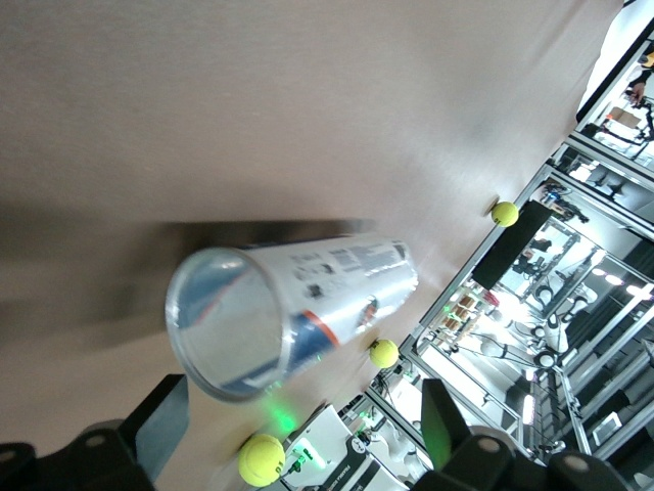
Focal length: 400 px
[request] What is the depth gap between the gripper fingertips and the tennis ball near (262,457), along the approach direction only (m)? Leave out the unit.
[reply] 0.357
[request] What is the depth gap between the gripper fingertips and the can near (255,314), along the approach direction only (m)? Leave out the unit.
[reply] 0.026
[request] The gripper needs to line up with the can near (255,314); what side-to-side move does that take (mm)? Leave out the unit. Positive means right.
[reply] -25
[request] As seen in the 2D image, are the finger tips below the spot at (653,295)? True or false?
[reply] true
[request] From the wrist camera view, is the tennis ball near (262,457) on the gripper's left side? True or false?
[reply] true
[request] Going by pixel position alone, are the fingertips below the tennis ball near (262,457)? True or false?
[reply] false
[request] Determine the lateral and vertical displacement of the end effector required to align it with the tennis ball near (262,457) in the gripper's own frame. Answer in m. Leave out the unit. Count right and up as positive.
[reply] [-0.084, -0.256]
